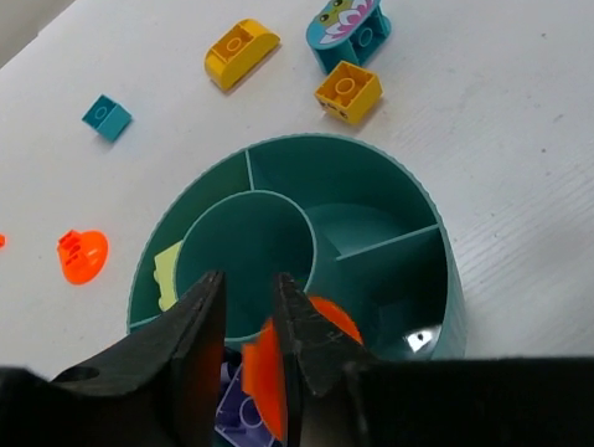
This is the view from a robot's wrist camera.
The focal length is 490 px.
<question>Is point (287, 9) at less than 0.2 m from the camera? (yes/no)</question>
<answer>No.</answer>
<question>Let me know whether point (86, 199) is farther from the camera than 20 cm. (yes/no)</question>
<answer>Yes.</answer>
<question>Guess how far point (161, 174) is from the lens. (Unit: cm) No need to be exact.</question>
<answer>Around 39 cm.</answer>
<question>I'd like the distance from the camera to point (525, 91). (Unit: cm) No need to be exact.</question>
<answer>Around 30 cm.</answer>
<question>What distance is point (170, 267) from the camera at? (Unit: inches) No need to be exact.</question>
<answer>Around 9 in.</answer>
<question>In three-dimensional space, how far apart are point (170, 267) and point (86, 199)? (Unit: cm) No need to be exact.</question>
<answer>Around 23 cm.</answer>
